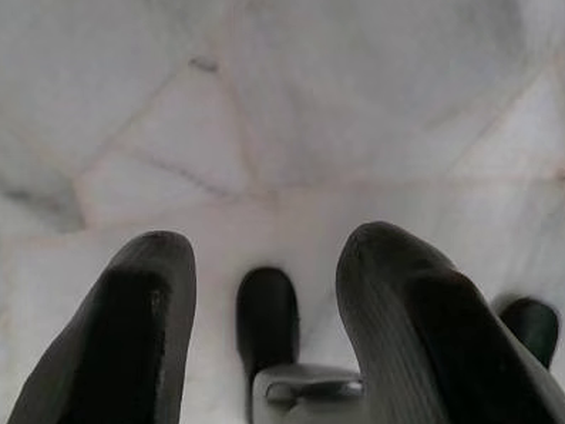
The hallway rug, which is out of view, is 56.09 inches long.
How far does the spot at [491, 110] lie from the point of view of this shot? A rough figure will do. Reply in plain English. It's about 28 inches away.
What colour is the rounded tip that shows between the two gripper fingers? The rounded tip between the fingers is black.
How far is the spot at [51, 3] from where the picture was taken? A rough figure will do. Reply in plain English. Maybe 26 inches.
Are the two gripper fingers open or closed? The gripper fingers are open, with a gap between them.
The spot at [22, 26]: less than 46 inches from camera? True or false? true
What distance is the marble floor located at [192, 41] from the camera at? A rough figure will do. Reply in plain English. Depth: 27 inches.
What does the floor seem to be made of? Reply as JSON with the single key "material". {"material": "marble"}
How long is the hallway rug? The hallway rug is 56.09 inches long.
